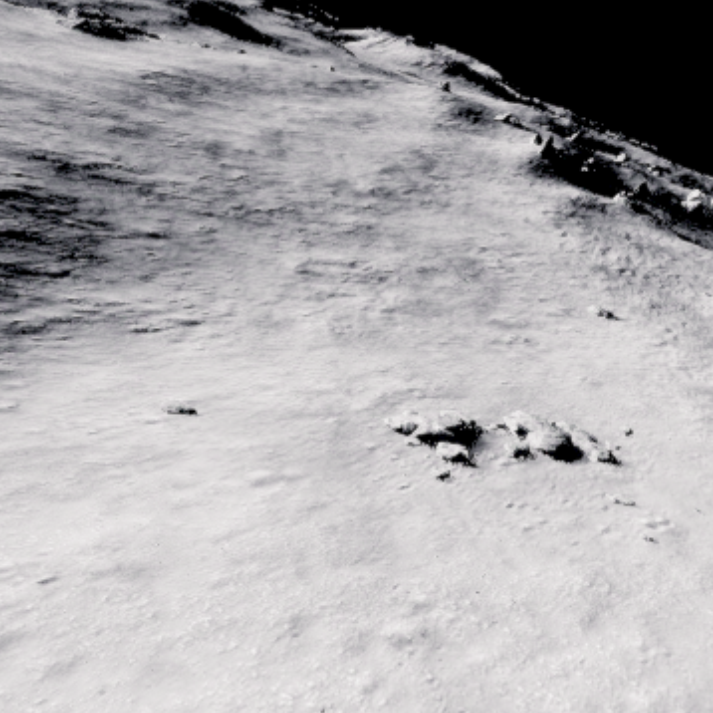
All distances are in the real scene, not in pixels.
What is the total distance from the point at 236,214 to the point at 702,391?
30.1 meters

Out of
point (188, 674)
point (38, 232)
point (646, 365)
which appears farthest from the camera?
point (646, 365)

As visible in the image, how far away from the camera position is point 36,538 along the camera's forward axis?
13.2 metres

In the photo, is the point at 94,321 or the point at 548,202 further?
the point at 548,202

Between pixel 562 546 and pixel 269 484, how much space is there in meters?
6.83

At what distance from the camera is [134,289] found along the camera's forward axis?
93.0ft

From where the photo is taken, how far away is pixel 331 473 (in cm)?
1680

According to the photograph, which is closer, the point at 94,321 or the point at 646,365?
the point at 94,321

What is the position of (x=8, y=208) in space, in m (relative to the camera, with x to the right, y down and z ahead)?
(-15.75, -7.03, 30.70)

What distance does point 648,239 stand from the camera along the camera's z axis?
68.7 metres

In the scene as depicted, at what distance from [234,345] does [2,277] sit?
8.69 m

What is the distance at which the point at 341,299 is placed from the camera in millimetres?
34233

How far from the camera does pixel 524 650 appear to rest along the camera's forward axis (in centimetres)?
1105

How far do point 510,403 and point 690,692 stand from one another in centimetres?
1357

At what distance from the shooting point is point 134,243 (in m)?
32.8

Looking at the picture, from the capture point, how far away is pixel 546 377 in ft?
89.1

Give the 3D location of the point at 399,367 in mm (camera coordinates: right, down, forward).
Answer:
(1823, 319, 25767)

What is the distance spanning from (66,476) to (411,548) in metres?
7.70

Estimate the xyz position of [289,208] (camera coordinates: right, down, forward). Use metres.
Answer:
(-4.90, -11.44, 48.22)

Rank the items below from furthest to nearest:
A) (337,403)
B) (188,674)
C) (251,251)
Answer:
(251,251)
(337,403)
(188,674)

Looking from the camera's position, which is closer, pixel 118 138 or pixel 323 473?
pixel 323 473

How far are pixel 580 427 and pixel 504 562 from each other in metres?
9.74

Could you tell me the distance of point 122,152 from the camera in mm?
46710
